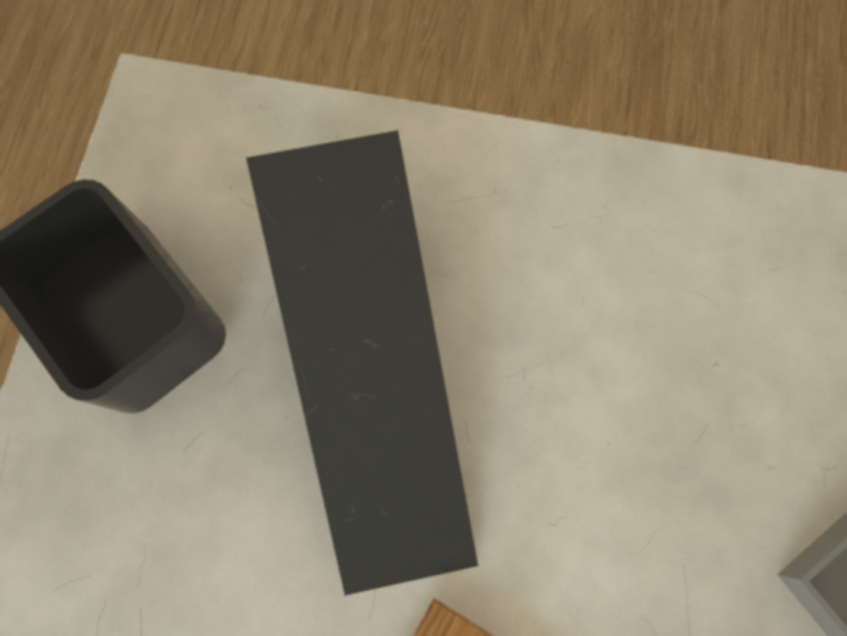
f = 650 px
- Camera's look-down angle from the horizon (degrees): 75
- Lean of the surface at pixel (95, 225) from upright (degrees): 0
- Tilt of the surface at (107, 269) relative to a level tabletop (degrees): 0
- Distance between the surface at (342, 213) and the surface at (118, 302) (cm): 13.8
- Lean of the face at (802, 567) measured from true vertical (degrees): 1
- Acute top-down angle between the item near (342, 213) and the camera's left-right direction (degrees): 78
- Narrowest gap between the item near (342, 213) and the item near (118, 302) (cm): 3.7
